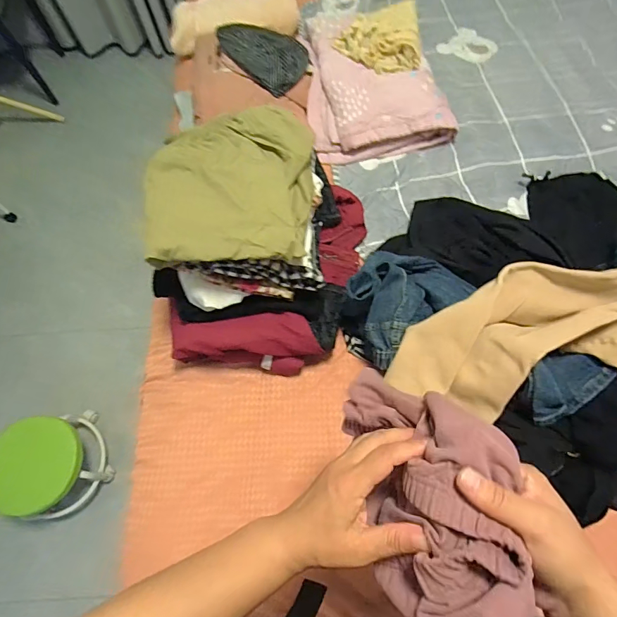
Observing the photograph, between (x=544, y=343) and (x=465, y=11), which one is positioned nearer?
(x=544, y=343)

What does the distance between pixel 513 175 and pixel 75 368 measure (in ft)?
5.329

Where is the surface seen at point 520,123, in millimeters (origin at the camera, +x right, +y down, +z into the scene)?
(573, -501, 1090)

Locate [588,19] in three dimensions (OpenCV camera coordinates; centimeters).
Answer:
(89.0, -91.9, 127.9)

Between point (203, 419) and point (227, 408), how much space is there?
5.1cm

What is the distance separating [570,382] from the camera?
686 millimetres

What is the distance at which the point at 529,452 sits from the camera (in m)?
0.726

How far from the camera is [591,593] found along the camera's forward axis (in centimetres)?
26.3

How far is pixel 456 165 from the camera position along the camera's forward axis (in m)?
1.035

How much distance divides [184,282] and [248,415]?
29.0 cm

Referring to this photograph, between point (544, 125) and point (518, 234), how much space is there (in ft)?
1.509

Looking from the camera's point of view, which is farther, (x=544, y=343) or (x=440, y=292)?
(x=440, y=292)

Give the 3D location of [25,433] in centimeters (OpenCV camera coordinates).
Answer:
(-78.0, 34.4, 110.7)

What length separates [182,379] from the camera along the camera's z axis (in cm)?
84.7

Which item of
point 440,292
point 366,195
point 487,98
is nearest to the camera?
point 440,292

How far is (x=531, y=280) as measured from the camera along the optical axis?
0.702 metres

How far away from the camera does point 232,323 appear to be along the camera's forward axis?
770 mm

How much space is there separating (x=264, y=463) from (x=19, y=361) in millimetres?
1293

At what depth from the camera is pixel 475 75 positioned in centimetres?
117.7

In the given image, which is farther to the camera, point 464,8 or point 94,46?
point 94,46

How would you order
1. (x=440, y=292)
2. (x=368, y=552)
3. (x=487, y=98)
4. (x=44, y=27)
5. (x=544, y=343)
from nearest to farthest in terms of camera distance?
1. (x=368, y=552)
2. (x=544, y=343)
3. (x=440, y=292)
4. (x=487, y=98)
5. (x=44, y=27)

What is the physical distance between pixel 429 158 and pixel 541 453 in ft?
2.386

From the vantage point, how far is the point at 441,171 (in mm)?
1025
